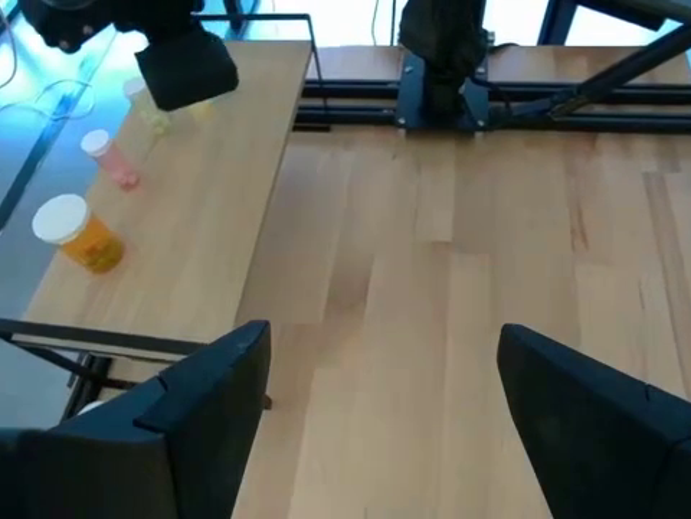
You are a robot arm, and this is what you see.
Keeping the gripper fixed, to line up with it the pinkish bottle @ (98, 144) would have to be pushed in this view to the right.
In this shot, the vertical image direction of the pinkish bottle @ (98, 144) with respect to the small orange bottle @ (69, 228) is up.
Direction to move the gripper sideways, away from the small orange bottle @ (69, 228): right.
